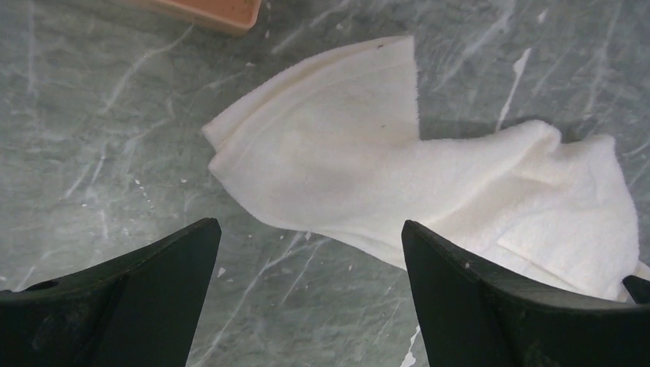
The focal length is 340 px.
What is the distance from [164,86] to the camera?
194mm

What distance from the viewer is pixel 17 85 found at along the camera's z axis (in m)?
0.173

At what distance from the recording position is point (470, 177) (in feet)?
0.852

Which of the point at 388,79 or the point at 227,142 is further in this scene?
the point at 388,79

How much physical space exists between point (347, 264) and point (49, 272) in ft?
0.658

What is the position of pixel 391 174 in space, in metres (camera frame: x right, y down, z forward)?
(0.046, -0.006, 0.232)

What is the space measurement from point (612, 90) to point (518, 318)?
0.351 meters

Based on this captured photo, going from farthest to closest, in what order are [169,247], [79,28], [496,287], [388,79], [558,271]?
1. [558,271]
2. [388,79]
3. [79,28]
4. [169,247]
5. [496,287]

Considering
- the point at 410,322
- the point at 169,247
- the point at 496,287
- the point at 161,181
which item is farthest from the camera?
the point at 410,322

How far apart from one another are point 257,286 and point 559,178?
0.250 meters

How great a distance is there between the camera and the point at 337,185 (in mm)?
237

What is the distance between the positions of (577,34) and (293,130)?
0.249 m

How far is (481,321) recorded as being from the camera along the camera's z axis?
0.248 feet

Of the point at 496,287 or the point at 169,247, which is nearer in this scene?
the point at 496,287

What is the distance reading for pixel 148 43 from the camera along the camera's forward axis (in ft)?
0.610

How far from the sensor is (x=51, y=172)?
0.189 metres

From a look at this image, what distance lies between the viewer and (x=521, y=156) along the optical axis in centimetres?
27.4

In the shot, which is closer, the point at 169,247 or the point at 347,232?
the point at 169,247

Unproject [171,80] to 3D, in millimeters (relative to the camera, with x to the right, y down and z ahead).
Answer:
(-89, -60, 195)

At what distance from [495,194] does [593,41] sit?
0.158 m

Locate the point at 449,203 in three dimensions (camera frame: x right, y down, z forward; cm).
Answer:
(9.8, 1.6, 26.3)

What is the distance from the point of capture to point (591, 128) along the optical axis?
31.2cm

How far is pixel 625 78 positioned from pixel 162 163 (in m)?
0.396
